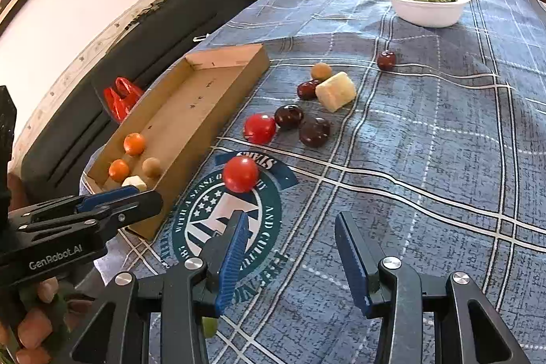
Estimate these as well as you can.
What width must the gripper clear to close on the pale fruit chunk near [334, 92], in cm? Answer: 4.0
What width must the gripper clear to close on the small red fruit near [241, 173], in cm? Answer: 3.2
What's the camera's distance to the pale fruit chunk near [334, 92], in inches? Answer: 9.2
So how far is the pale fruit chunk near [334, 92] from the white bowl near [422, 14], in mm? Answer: 196
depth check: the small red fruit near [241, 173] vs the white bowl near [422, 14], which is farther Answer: white bowl
